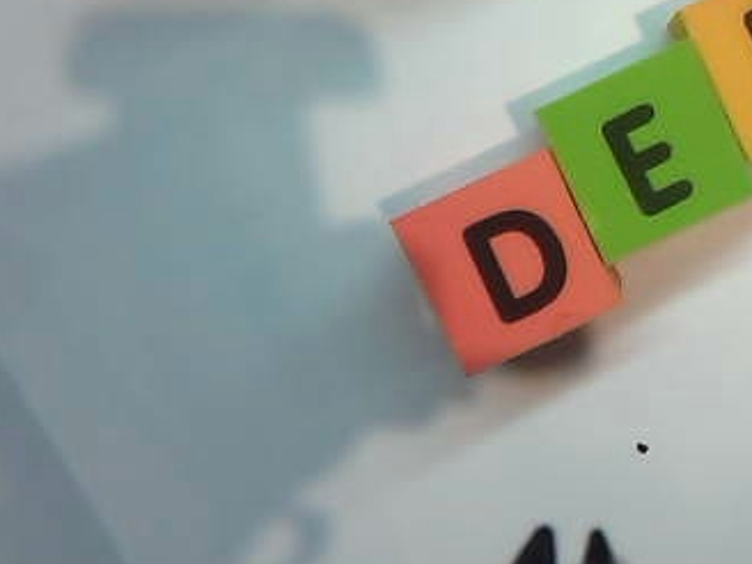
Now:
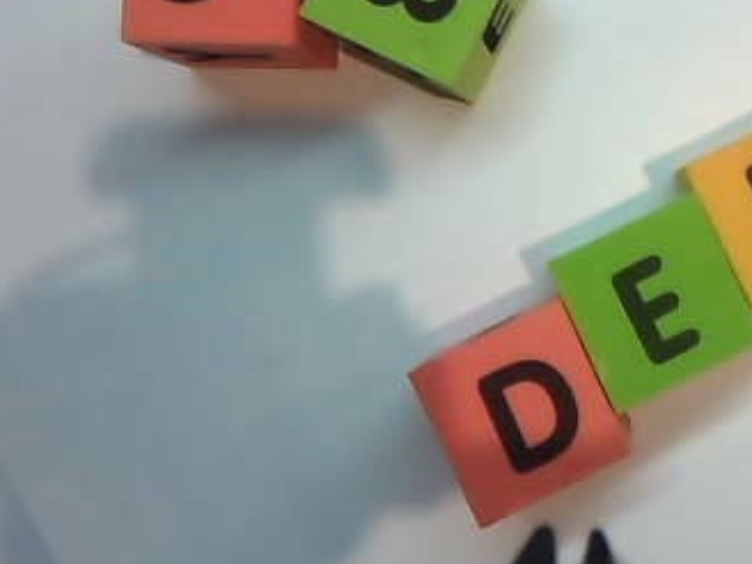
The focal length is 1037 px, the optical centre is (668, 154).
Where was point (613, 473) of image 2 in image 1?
[603, 323]
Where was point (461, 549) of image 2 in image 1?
[449, 395]
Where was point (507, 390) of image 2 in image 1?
[494, 241]
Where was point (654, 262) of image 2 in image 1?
[647, 111]
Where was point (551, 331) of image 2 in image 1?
[539, 181]
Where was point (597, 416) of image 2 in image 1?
[586, 267]
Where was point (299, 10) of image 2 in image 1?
out of view
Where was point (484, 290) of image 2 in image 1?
[470, 143]
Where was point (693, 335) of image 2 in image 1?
[686, 187]
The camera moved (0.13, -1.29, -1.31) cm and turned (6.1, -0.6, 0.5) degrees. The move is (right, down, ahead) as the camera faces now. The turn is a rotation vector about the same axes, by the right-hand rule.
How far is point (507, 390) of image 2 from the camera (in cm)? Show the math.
In image 1: (494, 241)
Lens distortion: small
With the camera's turn undone = (494, 241) rotated by (-6.1, 0.6, -0.5) degrees = (504, 355)
Shift in y = 355 - 390 = -35 px
Pixels from centre = 355 - 154 = 201 px
Depth = (focal length * move down - pixels from centre * move ahead) / shift = (1037 * (-1.29) - 201 * (-1.31)) / (-35) = (-1337.73 - (-263.31)) / (-35) = -1074.42 / (-35) = 30.7 cm
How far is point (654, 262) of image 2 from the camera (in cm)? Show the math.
In image 1: (647, 111)
Lens distortion: small
With the camera's turn undone = (647, 111) rotated by (-6.1, 0.6, -0.5) degrees = (658, 222)
Shift in y = 222 - 262 = -40 px
Pixels from centre = 222 - 154 = 68 px
Depth = (focal length * move down - pixels from centre * move ahead) / shift = (1037 * (-1.29) - 68 * (-1.31)) / (-40) = (-1337.73 - (-89.08)) / (-40) = -1248.65 / (-40) = 31.2 cm
